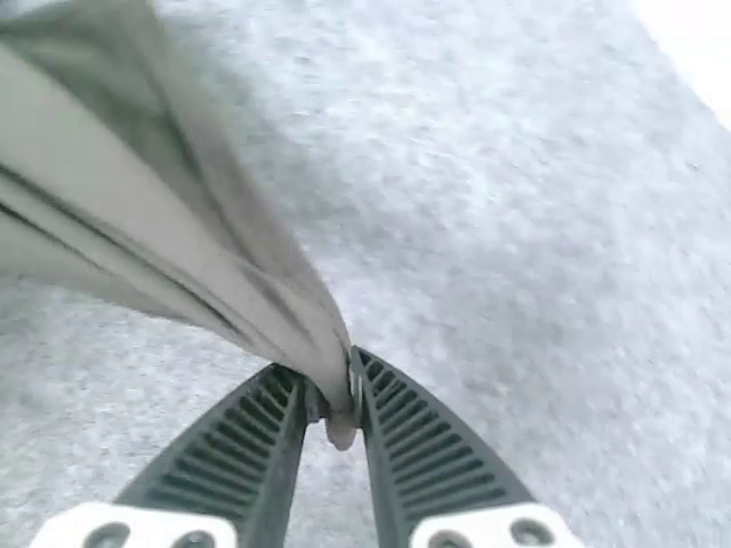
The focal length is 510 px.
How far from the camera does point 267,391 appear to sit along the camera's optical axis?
11.4 centimetres

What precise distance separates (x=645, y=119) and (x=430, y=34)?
0.164m

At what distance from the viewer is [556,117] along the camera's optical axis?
1.109 feet

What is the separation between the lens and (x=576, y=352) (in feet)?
1.131

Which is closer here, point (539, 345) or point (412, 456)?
point (412, 456)

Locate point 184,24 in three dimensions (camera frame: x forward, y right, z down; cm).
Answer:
(27.8, -10.3, -13.5)

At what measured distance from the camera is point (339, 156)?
0.988 ft

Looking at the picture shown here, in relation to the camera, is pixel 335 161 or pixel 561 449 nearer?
pixel 335 161

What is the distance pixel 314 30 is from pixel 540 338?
235 millimetres

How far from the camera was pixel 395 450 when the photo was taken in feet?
0.315

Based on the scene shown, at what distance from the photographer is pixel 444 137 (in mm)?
318

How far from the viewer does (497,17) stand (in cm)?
32.5

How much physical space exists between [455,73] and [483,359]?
17.9cm

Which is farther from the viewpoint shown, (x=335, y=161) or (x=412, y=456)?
(x=335, y=161)

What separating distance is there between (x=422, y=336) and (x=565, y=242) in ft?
0.382

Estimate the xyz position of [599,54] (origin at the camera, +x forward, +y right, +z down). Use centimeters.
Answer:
(34.6, 14.8, -14.8)

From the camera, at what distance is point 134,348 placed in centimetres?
27.5
